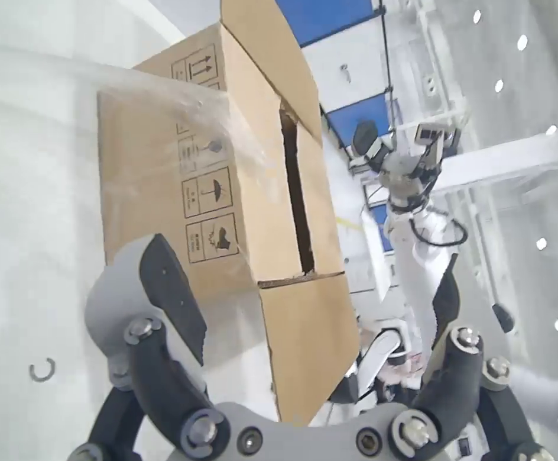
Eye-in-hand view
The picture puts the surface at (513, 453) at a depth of 0.05 metres.
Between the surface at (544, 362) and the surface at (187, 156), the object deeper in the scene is the surface at (544, 362).
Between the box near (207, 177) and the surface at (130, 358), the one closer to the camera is the surface at (130, 358).
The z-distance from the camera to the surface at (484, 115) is 5.59 metres.
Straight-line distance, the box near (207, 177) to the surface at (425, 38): 6.87 metres.
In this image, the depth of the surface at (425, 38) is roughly 5.23 metres.
